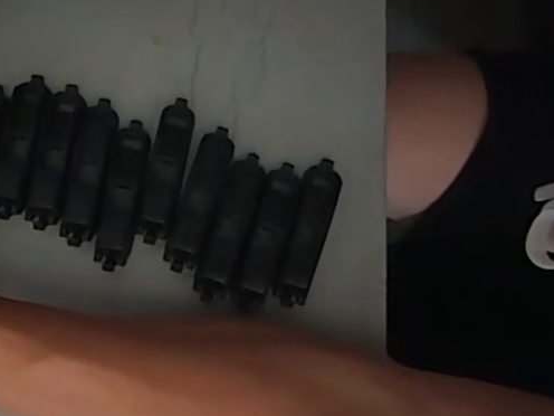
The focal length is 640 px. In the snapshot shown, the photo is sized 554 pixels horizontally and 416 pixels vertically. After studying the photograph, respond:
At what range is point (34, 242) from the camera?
0.980 ft

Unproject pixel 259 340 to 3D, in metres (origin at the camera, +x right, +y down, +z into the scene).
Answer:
(-0.008, 0.056, 0.276)

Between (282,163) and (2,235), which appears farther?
(282,163)

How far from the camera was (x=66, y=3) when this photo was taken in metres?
0.328

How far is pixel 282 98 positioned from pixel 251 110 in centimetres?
1.9

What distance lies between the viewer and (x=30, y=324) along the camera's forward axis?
0.246 m

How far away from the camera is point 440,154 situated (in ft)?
1.514

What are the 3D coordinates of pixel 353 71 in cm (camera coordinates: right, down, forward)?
(4.1, -7.5, 36.1)

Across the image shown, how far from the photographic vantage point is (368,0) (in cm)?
37.3

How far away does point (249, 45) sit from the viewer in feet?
1.150

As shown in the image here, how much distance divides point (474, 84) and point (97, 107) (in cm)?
27.6

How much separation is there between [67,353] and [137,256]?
0.069 metres

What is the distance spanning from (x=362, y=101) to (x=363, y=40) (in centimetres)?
3.8

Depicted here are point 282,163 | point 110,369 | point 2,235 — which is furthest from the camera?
point 282,163

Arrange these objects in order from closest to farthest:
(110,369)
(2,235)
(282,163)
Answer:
1. (110,369)
2. (2,235)
3. (282,163)

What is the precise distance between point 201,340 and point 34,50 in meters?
0.174

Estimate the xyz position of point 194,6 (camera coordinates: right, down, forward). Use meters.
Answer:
(-0.045, -0.112, 0.347)

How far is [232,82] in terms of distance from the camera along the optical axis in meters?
0.341

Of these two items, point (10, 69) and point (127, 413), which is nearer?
point (127, 413)

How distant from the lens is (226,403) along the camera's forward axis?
24.9 centimetres

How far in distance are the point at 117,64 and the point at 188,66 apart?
0.123ft

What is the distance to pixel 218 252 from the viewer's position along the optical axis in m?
0.307

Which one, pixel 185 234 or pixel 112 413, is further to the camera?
pixel 185 234
